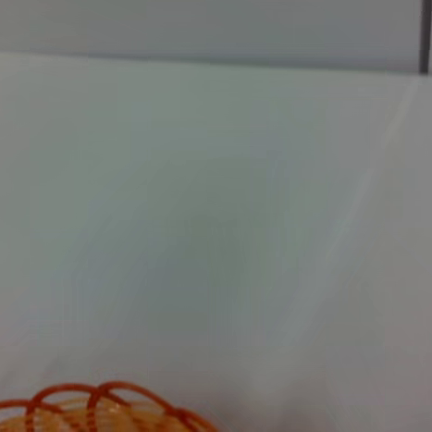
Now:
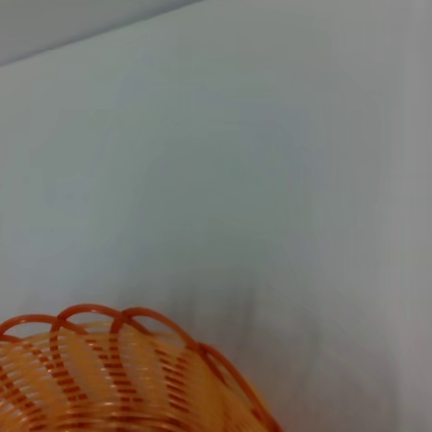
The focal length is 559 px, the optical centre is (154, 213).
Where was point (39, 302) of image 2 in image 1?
[13, 256]
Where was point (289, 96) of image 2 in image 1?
[269, 164]
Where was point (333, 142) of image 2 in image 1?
[287, 213]
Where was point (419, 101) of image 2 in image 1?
[361, 204]
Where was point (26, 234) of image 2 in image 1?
[23, 198]
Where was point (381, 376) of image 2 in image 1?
[249, 399]
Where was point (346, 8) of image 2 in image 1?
[339, 112]
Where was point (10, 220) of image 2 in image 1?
[14, 182]
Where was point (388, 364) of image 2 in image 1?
[257, 392]
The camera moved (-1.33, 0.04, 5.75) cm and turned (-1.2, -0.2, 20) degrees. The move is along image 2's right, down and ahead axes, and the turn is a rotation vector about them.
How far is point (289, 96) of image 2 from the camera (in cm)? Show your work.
In image 1: (269, 164)
Lens distortion: small
Corrected for the turn = (269, 164) rotated by (1.2, 0.2, -20) degrees = (246, 115)
Disparity in x = 246 - 289 = -43 px
Pixels from centre = 246 - 154 = 92 px
Depth = (focal length · move right - pixels from centre · move ahead) / disparity = (559 · (-1.33) - 92 · 5.75) / (-43) = (-743.47 - 529) / (-43) = -1272.47 / (-43) = 29.6 cm
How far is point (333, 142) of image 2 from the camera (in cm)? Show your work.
In image 1: (287, 213)
Lens distortion: small
Corrected for the turn = (287, 213) rotated by (1.2, 0.2, -20) degrees = (279, 156)
Disparity in x = 279 - 333 = -54 px
Pixels from centre = 279 - 154 = 125 px
Depth = (focal length · move right - pixels from centre · move ahead) / disparity = (559 · (-1.33) - 125 · 5.75) / (-54) = (-743.47 - 718.75) / (-54) = -1462.22 / (-54) = 27.1 cm
